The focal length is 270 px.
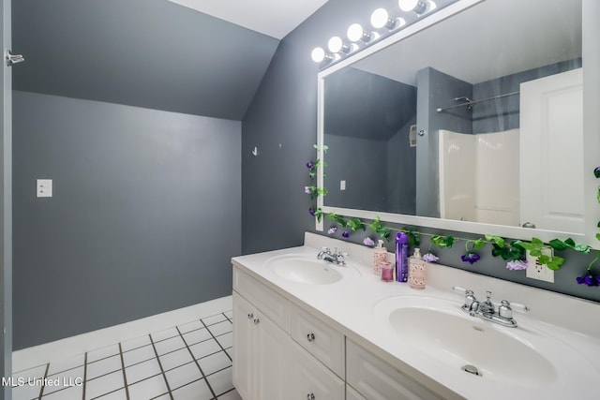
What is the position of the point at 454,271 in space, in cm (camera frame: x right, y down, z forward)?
(60, 28, 107)

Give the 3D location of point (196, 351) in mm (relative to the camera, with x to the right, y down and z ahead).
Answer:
(-758, 1111, 1993)

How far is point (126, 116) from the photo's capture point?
213cm

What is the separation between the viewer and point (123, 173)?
2143 mm

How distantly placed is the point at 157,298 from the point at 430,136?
2.39 metres

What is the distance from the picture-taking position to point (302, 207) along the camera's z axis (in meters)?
1.93

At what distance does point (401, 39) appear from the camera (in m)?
1.30

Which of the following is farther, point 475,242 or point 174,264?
point 174,264

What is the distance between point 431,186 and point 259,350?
3.58ft

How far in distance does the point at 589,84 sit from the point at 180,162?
2.48 metres

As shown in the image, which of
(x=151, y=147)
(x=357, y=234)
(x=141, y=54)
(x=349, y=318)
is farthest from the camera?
(x=151, y=147)

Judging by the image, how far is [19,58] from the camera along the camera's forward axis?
1.05 m

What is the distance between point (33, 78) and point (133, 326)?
189 centimetres

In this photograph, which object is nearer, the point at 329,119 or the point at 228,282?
the point at 329,119

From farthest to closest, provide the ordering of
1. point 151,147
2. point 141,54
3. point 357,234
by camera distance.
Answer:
1. point 151,147
2. point 141,54
3. point 357,234

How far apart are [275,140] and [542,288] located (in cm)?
182

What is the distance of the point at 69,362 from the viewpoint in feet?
6.13

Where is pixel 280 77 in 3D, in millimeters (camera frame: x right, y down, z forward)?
(-150, -956, 2121)

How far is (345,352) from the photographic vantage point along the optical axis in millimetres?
823

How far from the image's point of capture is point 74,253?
1.98m

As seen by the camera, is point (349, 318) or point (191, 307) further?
point (191, 307)

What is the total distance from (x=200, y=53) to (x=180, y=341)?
218 cm

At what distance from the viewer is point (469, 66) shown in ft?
3.48
